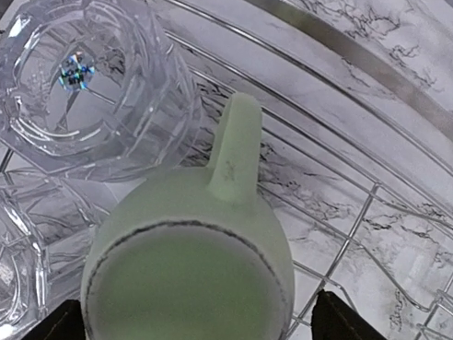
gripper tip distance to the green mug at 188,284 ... 0.025 metres.
